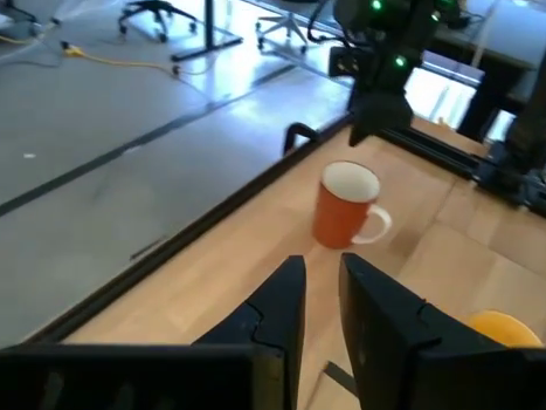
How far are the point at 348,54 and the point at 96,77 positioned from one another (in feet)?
8.06

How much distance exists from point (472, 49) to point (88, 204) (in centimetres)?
160.6

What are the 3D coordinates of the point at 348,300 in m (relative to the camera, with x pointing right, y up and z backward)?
(0.018, -0.023, -0.090)

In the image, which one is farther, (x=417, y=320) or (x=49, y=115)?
(x=49, y=115)

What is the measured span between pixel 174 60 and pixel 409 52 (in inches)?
103.38

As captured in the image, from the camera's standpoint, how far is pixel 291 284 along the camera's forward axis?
0.09 m

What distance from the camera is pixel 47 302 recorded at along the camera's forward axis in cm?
136.8

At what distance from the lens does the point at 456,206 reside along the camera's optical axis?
0.74 metres

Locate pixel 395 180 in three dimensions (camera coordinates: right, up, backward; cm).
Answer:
(25.5, 4.9, -77.9)

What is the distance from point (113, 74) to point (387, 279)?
2.85 m

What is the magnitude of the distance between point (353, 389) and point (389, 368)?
44.4cm

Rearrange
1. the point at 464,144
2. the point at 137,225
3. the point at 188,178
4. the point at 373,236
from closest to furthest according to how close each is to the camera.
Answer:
the point at 373,236 < the point at 464,144 < the point at 137,225 < the point at 188,178

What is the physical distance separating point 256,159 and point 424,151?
1.35 m

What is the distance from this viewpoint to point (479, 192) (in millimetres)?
783

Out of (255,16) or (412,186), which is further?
(255,16)

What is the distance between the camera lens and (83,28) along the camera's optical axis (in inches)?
117.86

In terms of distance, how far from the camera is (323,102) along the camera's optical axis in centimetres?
267.1

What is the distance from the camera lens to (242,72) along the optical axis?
2.84 metres

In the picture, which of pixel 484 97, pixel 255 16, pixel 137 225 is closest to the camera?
pixel 484 97

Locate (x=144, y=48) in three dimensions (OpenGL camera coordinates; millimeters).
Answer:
(-971, 1179, -2891)

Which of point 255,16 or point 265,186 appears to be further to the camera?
point 255,16

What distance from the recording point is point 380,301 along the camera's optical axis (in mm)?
76

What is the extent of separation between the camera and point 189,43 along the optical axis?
3.05 metres
